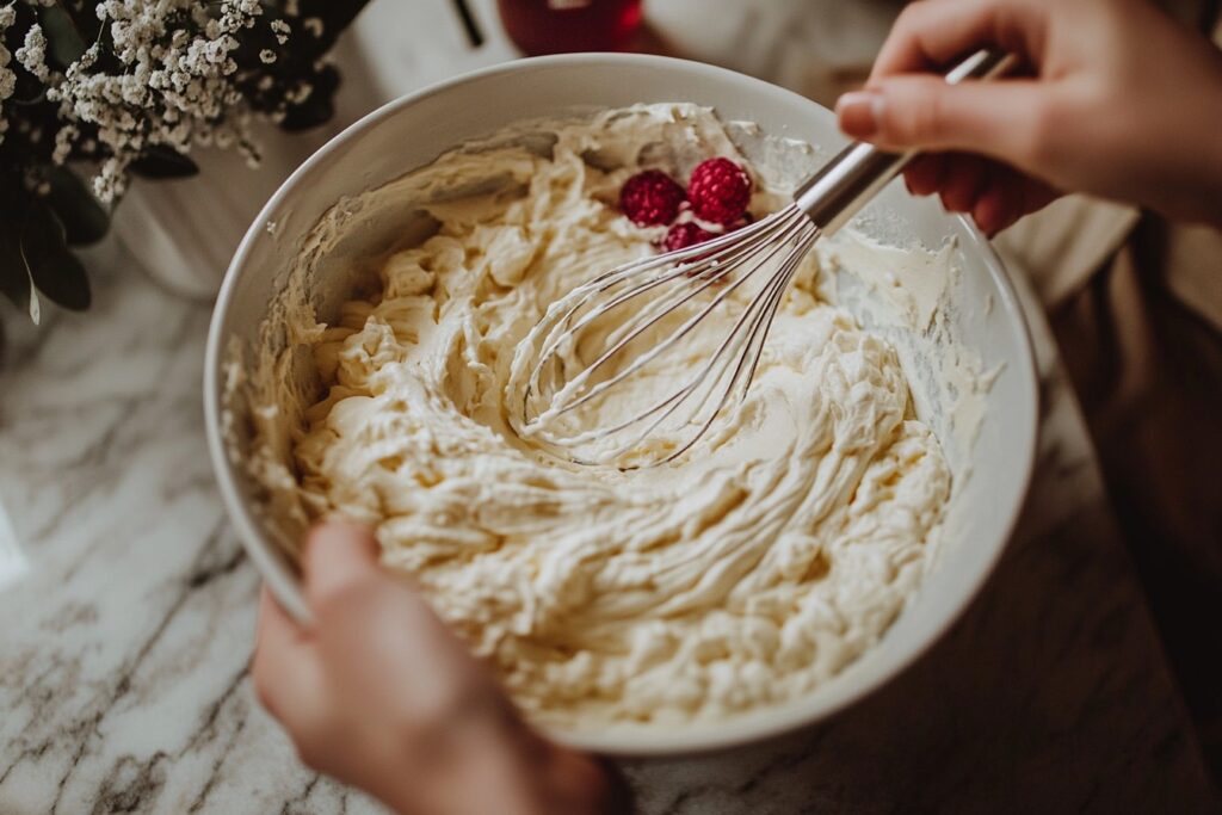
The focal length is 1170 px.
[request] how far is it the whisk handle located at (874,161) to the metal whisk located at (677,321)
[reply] 10.5 cm
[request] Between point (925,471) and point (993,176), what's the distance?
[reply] I get 10.2 cm.
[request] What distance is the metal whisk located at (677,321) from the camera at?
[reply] Depth: 43.1 cm.
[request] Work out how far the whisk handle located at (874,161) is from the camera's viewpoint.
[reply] Somewhere near 35.2 cm.
